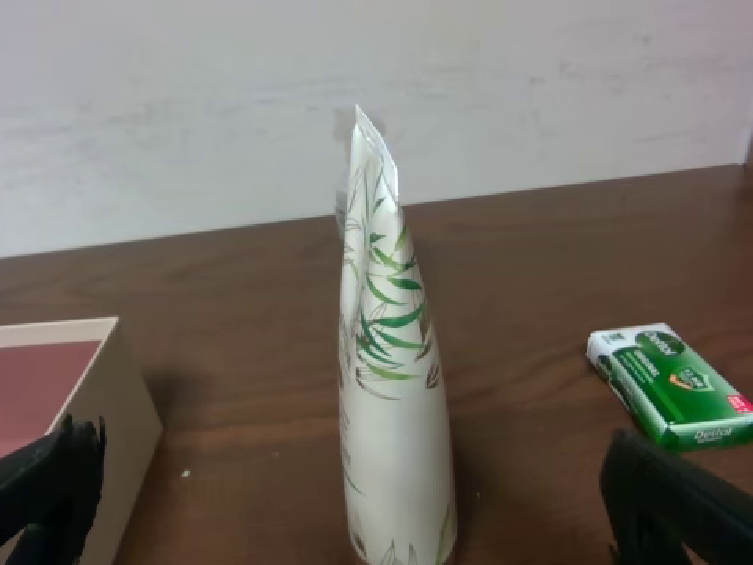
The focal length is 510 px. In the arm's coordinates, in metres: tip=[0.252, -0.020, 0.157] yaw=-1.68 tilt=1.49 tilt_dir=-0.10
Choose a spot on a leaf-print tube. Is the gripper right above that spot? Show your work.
Leaf-print tube: pixel (394, 430)
Going straight down, the gripper lands: below the image
Offset right in the image ≈ 0.007 m
Offset up in the image ≈ 0.065 m
Image right, in the arm's axes = (cos(yaw), sin(yaw)) = (cos(-1.68), sin(-1.68)) = (-0.109, -0.994)
Image up, in the arm's axes = (-sin(yaw), cos(yaw)) = (0.994, -0.109)
Move = offset right × image right + offset up × image up = 0.007 × (-0.109, -0.994) + 0.065 × (0.994, -0.109) = (0.064, -0.014) m
Target = tip + move = (0.252, -0.020) + (0.064, -0.014) = (0.316, -0.034) m
Distance to move = √(0.064² + (-0.014)²) = 0.066 m
Lined up (within 0.02 m)? 0.066 ≥ 0.02, so no
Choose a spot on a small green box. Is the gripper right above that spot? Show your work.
Small green box: pixel (691, 410)
Going straight down, the gripper lands: below the image
Offset right in the image ≈ 0.165 m
Offset up in the image ≈ 0.140 m
Image right, in the arm's axes = (cos(yaw), sin(yaw)) = (cos(-1.68), sin(-1.68)) = (-0.109, -0.994)
Image up, in the arm's axes = (-sin(yaw), cos(yaw)) = (0.994, -0.109)
Move = offset right × image right + offset up × image up = 0.165 × (-0.109, -0.994) + 0.140 × (0.994, -0.109) = (0.121, -0.179) m
Target = tip + move = (0.252, -0.020) + (0.121, -0.179) = (0.373, -0.199) m
Distance to move = √(0.121² + (-0.179)²) = 0.216 m
Lined up (within 0.02 m)? 0.216 ≥ 0.02, so no
